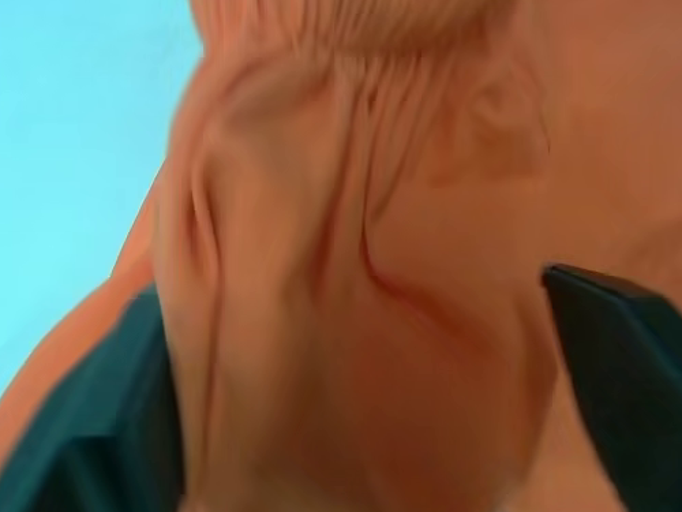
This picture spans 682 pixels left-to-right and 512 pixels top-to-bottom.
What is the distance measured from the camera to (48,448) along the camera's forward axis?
0.060 metres

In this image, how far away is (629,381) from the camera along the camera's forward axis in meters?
0.079

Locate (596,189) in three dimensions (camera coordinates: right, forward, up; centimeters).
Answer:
(7.7, 16.4, 2.0)

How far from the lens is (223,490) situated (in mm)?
76

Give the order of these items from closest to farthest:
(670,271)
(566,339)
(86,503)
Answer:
(86,503)
(566,339)
(670,271)

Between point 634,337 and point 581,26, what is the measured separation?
139 millimetres

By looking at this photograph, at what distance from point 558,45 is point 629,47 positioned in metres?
0.029

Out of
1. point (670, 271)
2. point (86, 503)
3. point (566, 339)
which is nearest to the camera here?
point (86, 503)

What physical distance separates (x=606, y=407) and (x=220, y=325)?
0.061 metres

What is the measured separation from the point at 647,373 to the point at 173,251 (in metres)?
0.067

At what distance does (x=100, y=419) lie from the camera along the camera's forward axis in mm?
63

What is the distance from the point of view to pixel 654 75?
7.06 inches

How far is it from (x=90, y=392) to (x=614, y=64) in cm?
18.3

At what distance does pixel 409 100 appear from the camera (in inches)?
4.46

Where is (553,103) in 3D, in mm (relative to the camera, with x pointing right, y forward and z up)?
(64, 163, 46)

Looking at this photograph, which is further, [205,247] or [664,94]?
[664,94]

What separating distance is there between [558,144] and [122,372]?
0.140 metres

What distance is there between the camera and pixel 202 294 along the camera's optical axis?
0.073 m

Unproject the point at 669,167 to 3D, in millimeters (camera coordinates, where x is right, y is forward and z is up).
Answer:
(104, 171, 28)

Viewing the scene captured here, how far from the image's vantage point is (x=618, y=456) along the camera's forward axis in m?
0.082

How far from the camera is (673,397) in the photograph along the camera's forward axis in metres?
0.070

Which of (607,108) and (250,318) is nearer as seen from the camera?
(250,318)

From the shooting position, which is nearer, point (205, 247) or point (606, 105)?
point (205, 247)
